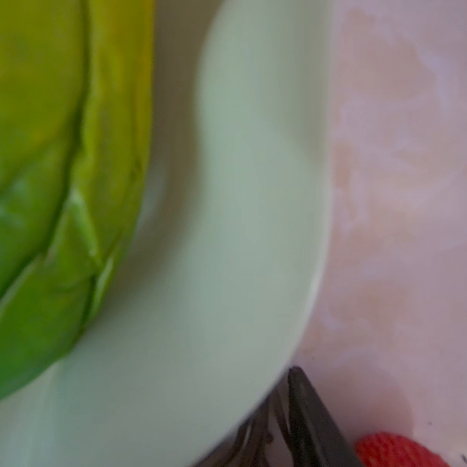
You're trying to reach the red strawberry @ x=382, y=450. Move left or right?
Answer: Right
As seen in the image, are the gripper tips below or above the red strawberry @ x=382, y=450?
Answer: Above
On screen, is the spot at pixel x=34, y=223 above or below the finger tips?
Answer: Above
